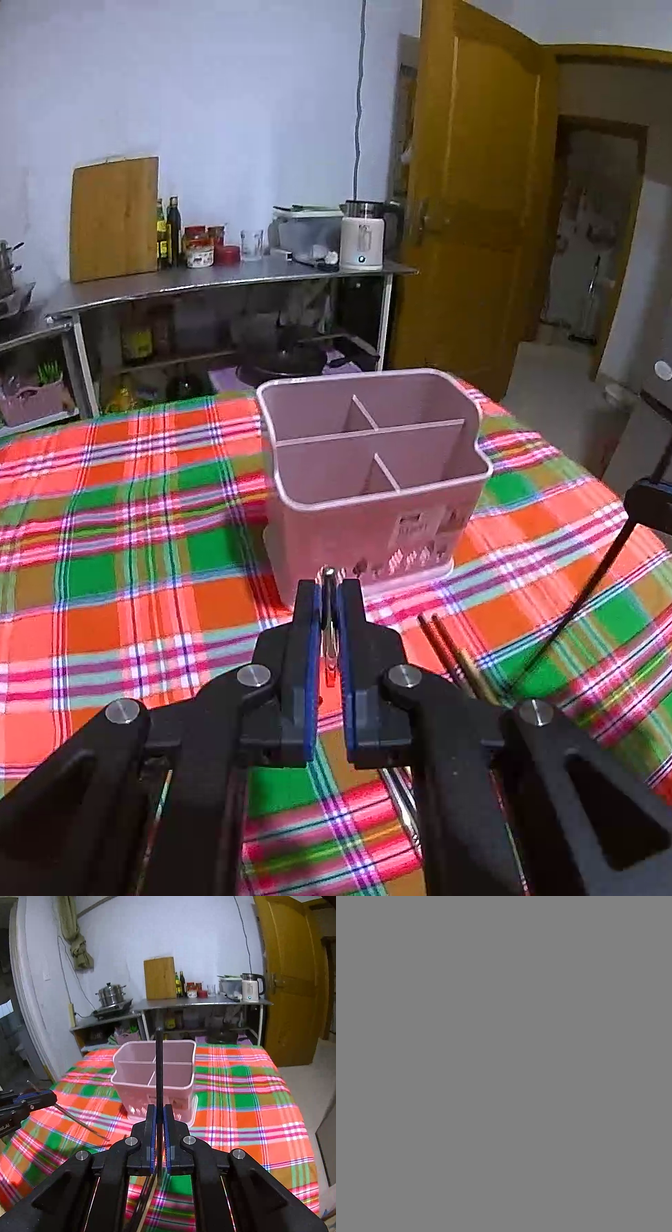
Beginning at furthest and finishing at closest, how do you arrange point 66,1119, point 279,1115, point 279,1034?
1. point 279,1034
2. point 66,1119
3. point 279,1115

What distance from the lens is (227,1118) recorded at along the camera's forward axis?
0.967ft

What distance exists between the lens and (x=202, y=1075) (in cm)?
40.6

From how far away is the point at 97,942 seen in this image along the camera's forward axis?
49.40 inches

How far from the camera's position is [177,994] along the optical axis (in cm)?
150.0

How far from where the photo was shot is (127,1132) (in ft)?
0.973

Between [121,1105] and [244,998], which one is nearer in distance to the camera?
[121,1105]

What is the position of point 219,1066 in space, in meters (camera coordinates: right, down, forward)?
(0.151, 0.006, 0.448)

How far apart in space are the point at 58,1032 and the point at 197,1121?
4.676 ft

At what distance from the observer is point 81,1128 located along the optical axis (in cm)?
30.7

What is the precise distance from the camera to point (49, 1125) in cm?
31.3

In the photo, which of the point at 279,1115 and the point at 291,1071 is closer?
the point at 279,1115

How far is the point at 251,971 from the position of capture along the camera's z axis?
1.305 meters

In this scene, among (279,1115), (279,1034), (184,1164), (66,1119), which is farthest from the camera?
(279,1034)

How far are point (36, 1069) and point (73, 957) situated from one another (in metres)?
1.560

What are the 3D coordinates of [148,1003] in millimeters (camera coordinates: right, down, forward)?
(-171, -557, 1387)

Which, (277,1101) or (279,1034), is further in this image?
(279,1034)

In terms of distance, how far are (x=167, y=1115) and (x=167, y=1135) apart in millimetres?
21

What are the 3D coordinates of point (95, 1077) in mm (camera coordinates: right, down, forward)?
(-235, 44, 476)

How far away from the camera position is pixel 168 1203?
0.170 metres

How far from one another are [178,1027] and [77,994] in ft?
3.717

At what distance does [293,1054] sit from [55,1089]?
6.540ft

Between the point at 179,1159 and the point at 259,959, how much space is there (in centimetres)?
189.7
